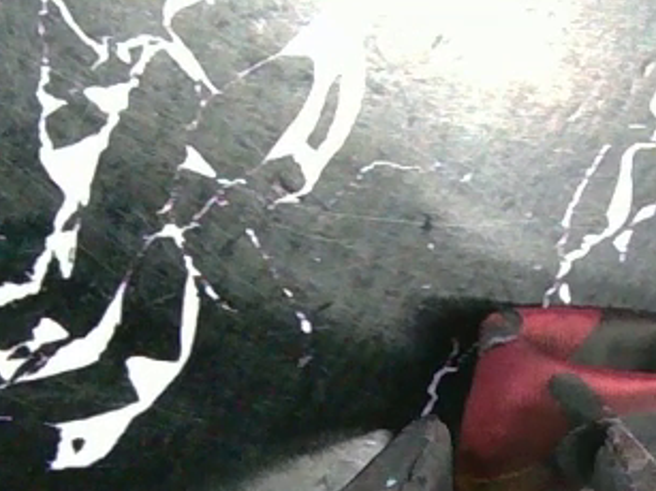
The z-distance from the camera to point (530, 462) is 14.9 centimetres.
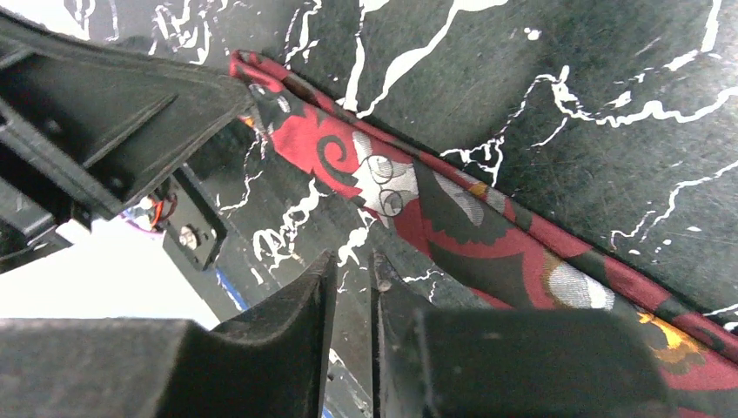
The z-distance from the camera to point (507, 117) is 12.7 centimetres.
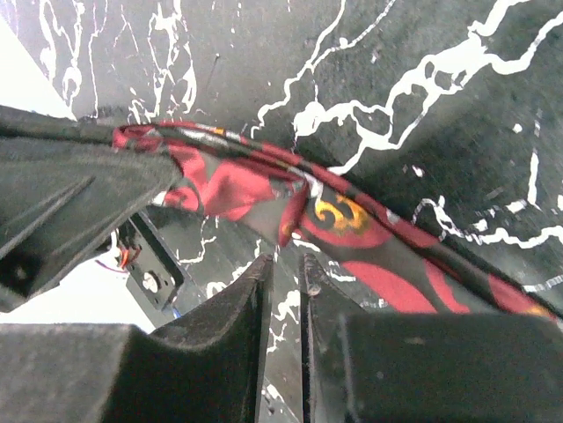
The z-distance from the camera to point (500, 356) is 3.1 centimetres.
